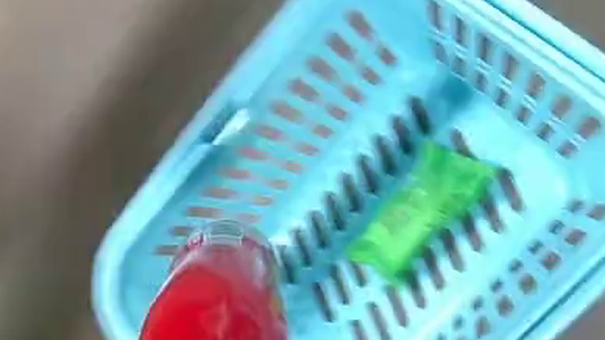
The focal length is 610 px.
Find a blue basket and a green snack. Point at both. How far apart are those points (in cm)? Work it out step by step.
Blue basket: at (398, 47), depth ≈ 46.3 cm
Green snack: at (446, 183), depth ≈ 46.5 cm
Difference in the image plane ≈ 11.1 cm
Depth difference = 46.5 - 46.3 = 0.2 cm
Total distance = √(difference in the image plane² + depth difference²) = √(11.1² + 0.2²) = 11.1 cm
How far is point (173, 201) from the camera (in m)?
0.409
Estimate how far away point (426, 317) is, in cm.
50.0
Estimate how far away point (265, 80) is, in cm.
38.2
